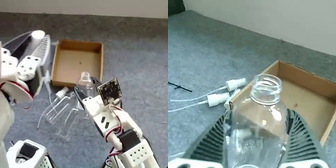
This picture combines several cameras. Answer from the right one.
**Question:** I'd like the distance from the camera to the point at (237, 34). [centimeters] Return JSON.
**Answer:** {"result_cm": 53}

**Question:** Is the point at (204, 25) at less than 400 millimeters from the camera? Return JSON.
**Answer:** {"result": false}

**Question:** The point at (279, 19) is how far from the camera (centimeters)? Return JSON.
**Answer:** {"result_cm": 46}

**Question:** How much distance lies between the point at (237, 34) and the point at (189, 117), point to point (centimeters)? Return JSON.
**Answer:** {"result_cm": 33}

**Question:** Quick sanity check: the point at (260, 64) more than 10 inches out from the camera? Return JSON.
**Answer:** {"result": true}

